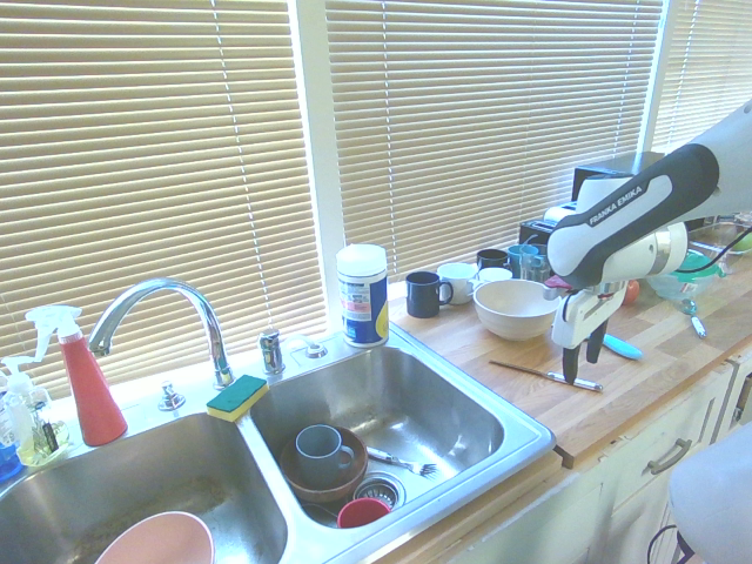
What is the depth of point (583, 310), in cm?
70.6
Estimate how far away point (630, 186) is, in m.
0.503
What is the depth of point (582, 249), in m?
0.575
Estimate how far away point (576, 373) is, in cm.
77.6
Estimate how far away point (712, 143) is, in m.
0.433
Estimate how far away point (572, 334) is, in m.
0.703
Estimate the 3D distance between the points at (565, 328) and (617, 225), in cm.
22.8
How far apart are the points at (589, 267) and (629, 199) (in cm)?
10.2
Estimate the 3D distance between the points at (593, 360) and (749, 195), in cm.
47.7
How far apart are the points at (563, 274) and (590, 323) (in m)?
0.180
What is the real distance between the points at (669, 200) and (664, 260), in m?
0.165
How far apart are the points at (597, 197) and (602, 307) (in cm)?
19.5
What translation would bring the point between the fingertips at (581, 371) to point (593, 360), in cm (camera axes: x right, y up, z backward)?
3.2, 1.8, -1.9
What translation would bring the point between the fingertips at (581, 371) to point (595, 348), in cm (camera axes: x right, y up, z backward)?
3.0, 4.0, -1.0
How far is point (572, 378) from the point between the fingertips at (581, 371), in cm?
5.2
